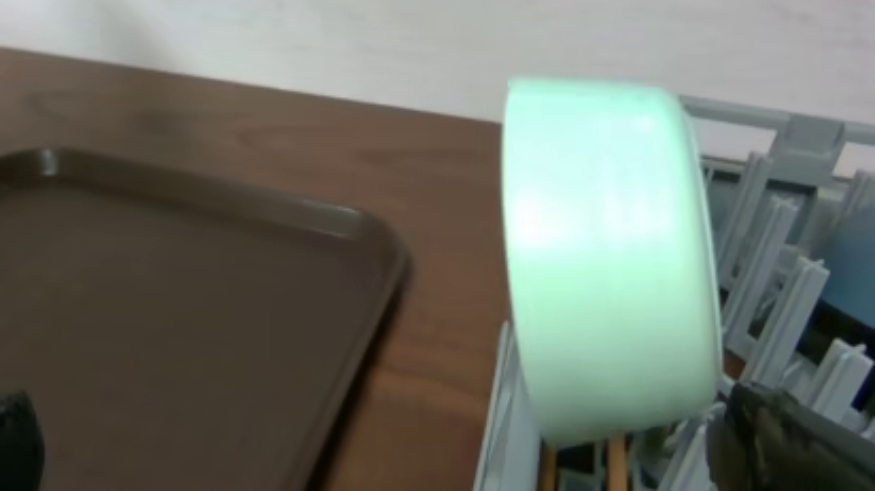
side offset from the jaws to the brown serving tray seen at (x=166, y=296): Left by 111 millimeters.
distance camera to the brown serving tray: 378 millimeters.
